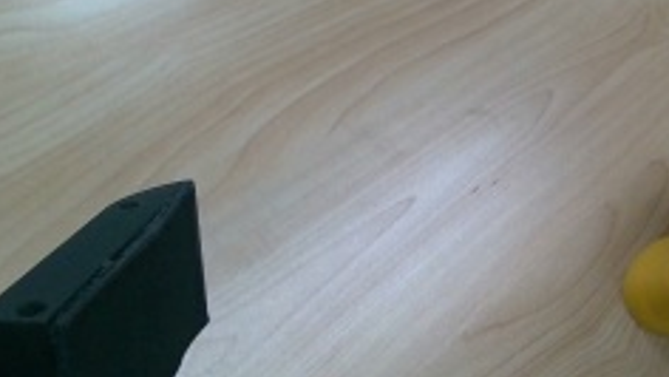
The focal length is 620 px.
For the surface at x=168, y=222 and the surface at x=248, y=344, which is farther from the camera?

The surface at x=248, y=344.

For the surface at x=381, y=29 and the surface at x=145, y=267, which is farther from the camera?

The surface at x=381, y=29.

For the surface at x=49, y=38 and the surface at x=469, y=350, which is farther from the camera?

The surface at x=49, y=38.

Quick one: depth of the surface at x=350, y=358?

About 9.1 inches.

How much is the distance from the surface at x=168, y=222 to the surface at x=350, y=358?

About 6.2 inches.

